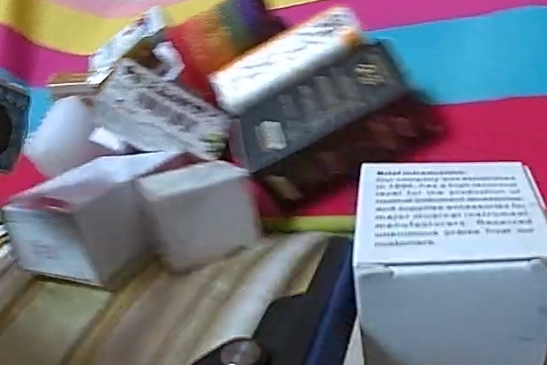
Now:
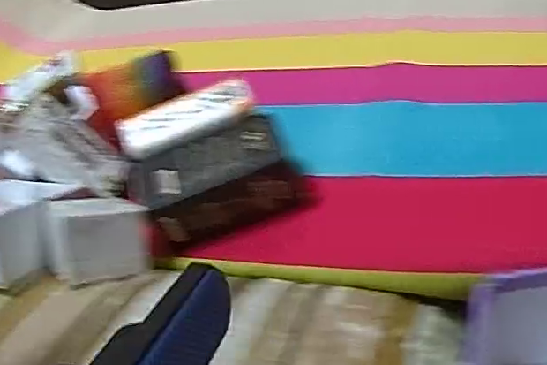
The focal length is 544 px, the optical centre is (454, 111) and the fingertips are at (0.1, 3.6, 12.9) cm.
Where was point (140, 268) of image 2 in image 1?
[251, 239]
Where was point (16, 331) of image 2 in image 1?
[119, 330]
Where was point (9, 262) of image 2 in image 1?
[103, 254]
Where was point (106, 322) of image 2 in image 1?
[217, 308]
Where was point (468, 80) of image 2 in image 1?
out of view
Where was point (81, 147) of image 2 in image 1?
[174, 109]
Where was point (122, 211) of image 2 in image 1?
[224, 178]
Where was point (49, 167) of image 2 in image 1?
[141, 137]
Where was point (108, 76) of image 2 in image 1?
[192, 26]
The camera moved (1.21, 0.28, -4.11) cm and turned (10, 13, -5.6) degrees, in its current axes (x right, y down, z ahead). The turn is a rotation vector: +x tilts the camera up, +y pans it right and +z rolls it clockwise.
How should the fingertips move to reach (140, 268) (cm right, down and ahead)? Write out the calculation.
In image 1: (251, 239)
Lens distortion: too large to triangulate
Depth by eye ≈ 22.2 cm
Right of the camera ≈ -15.1 cm
Down from the camera ≈ 7.6 cm
From the fingertips = (right, down, depth) - fingertips = (-15.1, 7.6, 22.2) - (0.1, 3.6, 12.9) = (-15.2, 4.0, 9.3) cm
If I closed now, would that point be between the fingertips? no
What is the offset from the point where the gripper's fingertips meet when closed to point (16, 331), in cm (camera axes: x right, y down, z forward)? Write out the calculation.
In image 1: (119, 330)
Lens distortion: too large to triangulate
Depth by eye ≈ 15.6 cm
Right of the camera ≈ -18.1 cm
Down from the camera ≈ 9.1 cm
From the fingertips = (right, down, depth) - fingertips = (-18.1, 9.1, 15.6) - (0.1, 3.6, 12.9) = (-18.2, 5.5, 2.7) cm
If I closed now, would that point be between the fingertips? no
